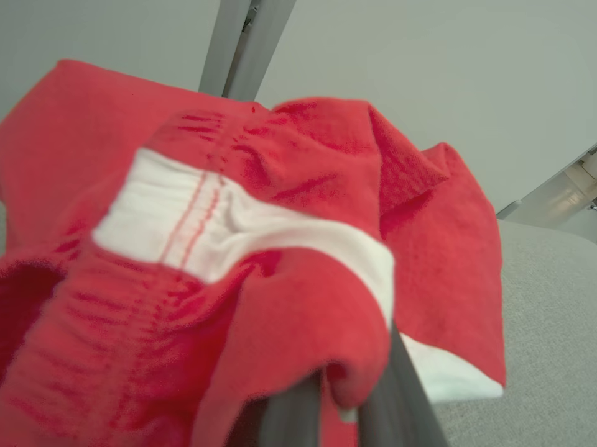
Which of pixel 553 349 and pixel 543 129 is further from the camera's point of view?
pixel 543 129

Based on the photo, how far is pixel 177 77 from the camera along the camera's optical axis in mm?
415

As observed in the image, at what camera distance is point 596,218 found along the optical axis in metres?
2.364

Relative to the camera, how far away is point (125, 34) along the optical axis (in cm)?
36.2

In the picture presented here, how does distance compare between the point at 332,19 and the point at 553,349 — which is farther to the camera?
the point at 332,19

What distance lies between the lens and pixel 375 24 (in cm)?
40.9

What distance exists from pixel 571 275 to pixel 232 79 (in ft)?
1.845

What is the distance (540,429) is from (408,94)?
19.29 inches

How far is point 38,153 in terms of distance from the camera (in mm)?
118

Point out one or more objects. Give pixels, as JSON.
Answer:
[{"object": "red clothing", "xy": [302, 185]}]

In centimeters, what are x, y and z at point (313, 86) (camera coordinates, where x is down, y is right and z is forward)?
(-21.1, 2.3, 46.7)

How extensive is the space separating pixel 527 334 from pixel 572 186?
355.1cm

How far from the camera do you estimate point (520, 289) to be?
304mm

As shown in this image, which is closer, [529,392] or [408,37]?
[529,392]

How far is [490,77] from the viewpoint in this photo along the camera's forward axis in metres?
0.516

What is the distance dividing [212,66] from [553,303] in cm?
51.3

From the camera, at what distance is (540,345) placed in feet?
0.827

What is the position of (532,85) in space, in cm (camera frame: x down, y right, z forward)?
(-27.4, 46.0, 54.9)
